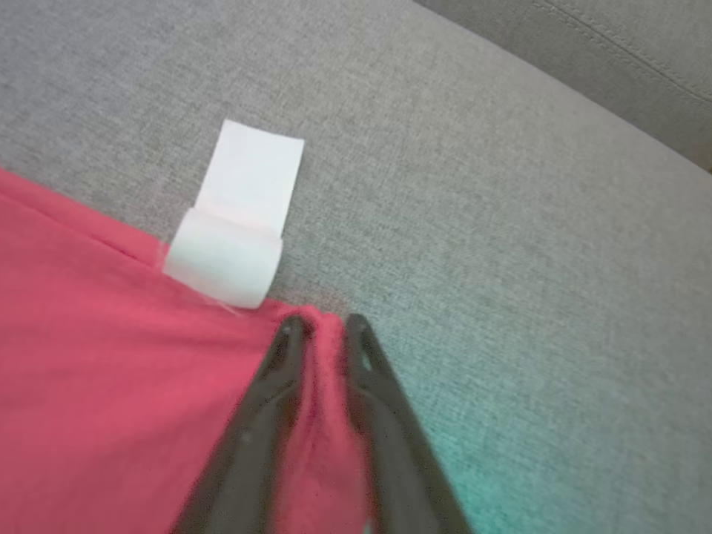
How wide do my fingers need to spread to hold the white fabric tag at 224,254? A rough figure will do. Tell me briefly. Answer: Something like 1 inch.
depth from camera for the garment at 49,371
A rough figure will do. Tell me briefly. Answer: Roughly 3 inches from the viewpoint.
